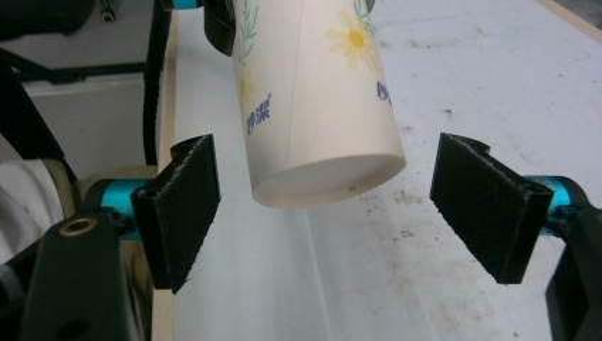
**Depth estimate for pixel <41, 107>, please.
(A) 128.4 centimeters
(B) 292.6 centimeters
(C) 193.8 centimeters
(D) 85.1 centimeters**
A

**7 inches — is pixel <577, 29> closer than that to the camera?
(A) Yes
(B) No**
B

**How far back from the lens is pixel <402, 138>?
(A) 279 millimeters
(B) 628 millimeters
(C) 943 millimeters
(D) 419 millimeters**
A

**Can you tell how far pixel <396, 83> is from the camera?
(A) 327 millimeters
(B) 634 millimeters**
A

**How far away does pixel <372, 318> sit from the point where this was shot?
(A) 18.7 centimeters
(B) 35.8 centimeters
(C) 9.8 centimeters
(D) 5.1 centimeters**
A

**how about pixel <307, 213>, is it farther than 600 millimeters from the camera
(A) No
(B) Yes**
A

